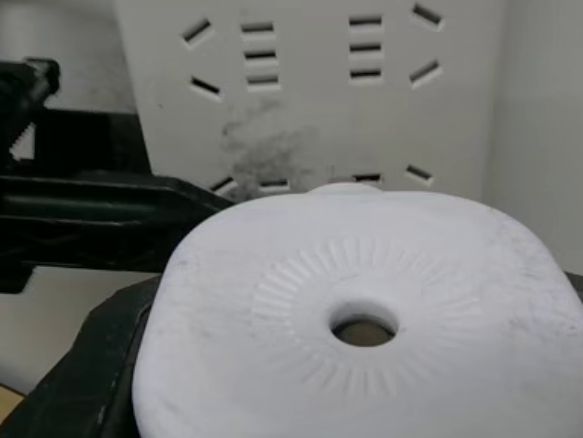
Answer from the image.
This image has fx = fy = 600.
Q: At what distance from the camera does point (x=279, y=419) appear?
A: About 60 mm.
Q: At what distance from the camera does the heater at (x=377, y=361) appear?
A: About 66 mm.
Q: At what distance from the camera does point (x=491, y=319) appear?
A: About 70 mm.
Q: At what distance from the camera does point (x=267, y=378) appear?
A: About 64 mm.
